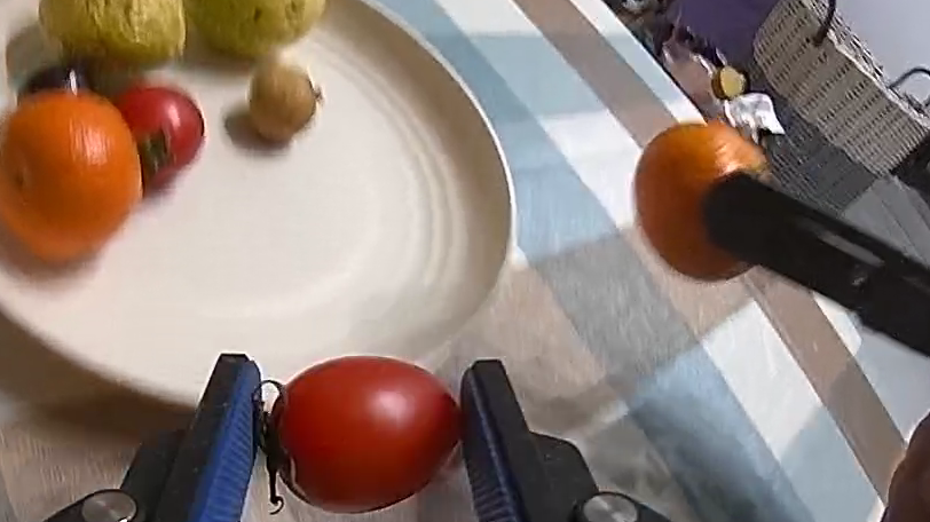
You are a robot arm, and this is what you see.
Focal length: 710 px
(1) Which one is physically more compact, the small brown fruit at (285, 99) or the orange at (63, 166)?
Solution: The small brown fruit.
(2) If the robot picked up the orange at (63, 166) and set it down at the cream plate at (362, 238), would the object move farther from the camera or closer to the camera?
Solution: Farther.
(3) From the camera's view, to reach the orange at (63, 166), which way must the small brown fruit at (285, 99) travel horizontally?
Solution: Left.
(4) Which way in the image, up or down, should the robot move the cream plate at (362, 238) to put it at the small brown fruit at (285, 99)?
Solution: Up.
